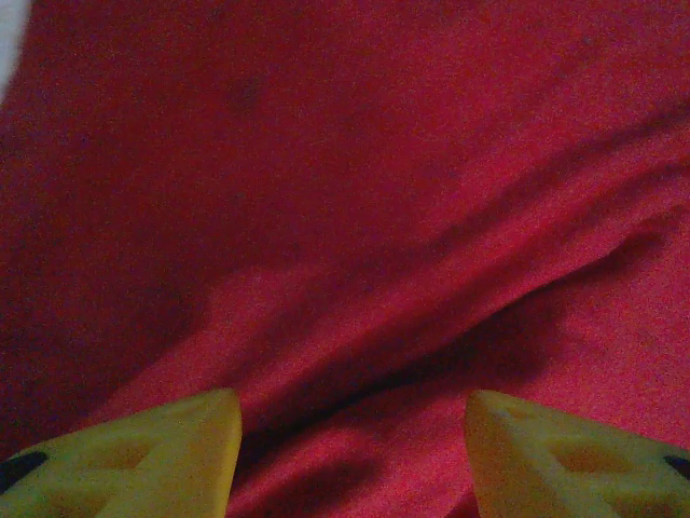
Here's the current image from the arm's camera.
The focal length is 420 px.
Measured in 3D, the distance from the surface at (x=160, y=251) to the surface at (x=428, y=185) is 3 inches.
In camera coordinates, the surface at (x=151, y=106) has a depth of 4 inches.
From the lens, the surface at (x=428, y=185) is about 5 inches away.
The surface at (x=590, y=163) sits 6 inches from the camera.
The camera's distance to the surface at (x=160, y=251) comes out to 4 inches.
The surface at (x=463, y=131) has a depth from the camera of 5 inches.
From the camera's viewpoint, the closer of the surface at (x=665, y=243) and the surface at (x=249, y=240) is the surface at (x=249, y=240).
